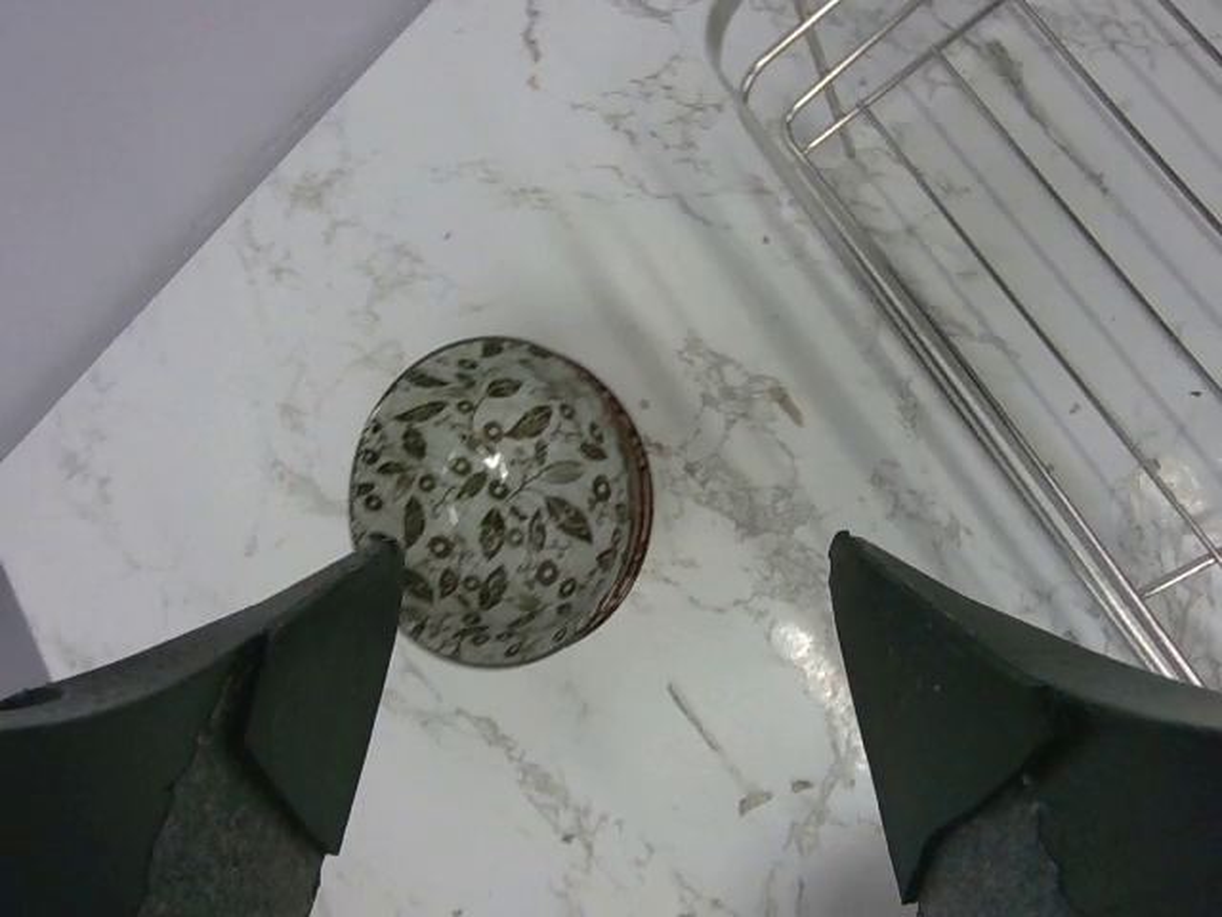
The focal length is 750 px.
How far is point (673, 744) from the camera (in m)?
0.32
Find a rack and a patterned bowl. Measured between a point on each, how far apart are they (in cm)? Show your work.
Rack: pixel (1003, 163), depth ≈ 27.9 cm
Patterned bowl: pixel (503, 469), depth ≈ 31.4 cm
Difference across the image ≈ 22.5 cm
Depth difference = 31.4 − 27.9 = 3.5 cm
Total distance = √(difference across the image² + depth difference²) = √(22.5² + 3.5²) = 22.8 cm
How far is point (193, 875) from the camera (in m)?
0.08
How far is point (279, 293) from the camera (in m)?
0.40
